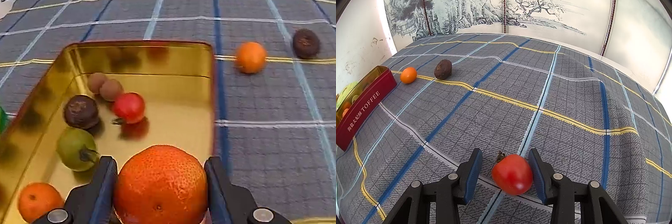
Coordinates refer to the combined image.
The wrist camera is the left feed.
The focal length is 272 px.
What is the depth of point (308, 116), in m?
0.254
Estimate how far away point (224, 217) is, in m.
0.076
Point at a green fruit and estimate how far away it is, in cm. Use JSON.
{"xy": [76, 156], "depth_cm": 21.4}
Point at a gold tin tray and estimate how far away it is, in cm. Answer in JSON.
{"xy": [163, 68], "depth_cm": 31.3}
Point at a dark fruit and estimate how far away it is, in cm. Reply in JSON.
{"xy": [80, 112], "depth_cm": 26.1}
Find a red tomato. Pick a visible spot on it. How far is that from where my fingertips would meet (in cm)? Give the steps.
Where the fingertips would meet: pixel (160, 165), depth ≈ 13.1 cm
Red tomato: pixel (130, 107), depth ≈ 25.6 cm
Forward = object depth - fingertip depth = 25.6 - 13.1 = 12.5 cm
Right of the fingertips ≈ -2.9 cm
Down from the fingertips ≈ -2.3 cm
Straight-line distance = sqrt(forward^2 + right^2 + down^2) = sqrt(12.5^2 + (-2.9)^2 + (-2.3)^2) = 13.0 cm
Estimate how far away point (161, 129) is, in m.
0.265
